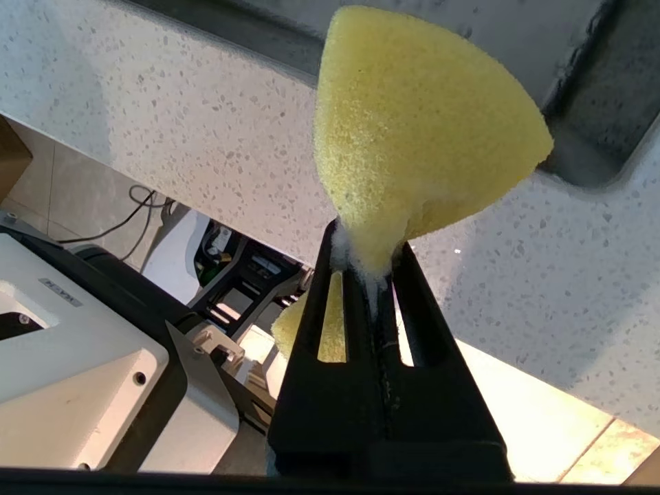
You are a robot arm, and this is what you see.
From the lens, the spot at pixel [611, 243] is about 21.6 cm away.
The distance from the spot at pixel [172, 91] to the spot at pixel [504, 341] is 24.1 cm.
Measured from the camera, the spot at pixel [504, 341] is 24.8 cm away.
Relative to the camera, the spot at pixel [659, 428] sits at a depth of 23.7 cm.
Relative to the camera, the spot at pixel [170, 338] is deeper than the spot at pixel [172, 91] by 12.3 cm.
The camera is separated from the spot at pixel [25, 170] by 148.6 cm.
